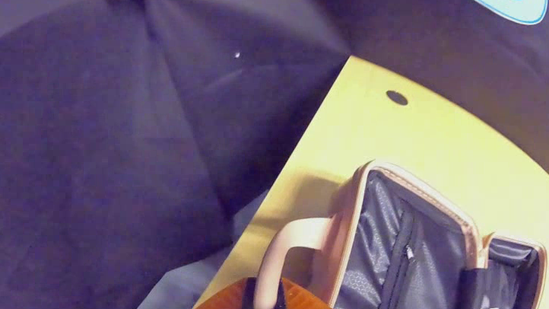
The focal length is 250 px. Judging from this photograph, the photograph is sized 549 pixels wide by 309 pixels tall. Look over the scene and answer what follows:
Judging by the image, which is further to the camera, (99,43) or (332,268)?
(99,43)

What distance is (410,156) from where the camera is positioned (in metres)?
0.380

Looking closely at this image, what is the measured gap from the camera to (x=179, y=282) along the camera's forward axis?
2.448 feet

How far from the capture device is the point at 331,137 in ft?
1.265

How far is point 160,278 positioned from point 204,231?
0.298 m

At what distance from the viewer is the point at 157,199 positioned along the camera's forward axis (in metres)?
0.482

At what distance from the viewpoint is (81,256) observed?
380mm

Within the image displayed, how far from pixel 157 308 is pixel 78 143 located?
79.4cm

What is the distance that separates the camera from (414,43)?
1.413 ft

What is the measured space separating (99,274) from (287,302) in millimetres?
639

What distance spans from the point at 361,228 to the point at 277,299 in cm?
14.6

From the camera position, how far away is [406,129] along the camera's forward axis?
42.5 centimetres

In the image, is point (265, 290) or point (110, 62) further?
point (110, 62)

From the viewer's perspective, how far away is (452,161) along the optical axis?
38.7cm

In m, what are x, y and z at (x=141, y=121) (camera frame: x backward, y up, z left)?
(-0.385, 0.071, 0.235)

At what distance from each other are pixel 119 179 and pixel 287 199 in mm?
326

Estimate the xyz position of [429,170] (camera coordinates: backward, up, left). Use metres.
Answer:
(-0.366, -0.026, -0.273)

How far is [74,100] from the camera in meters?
0.273

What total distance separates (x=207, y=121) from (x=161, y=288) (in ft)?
2.442

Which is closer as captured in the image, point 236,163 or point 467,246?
point 467,246

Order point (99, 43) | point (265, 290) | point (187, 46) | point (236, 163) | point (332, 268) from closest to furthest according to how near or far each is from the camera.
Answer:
point (265, 290) → point (332, 268) → point (99, 43) → point (187, 46) → point (236, 163)

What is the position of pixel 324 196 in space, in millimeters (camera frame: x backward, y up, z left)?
(-311, -63, -66)

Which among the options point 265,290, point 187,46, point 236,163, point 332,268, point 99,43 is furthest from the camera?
point 236,163
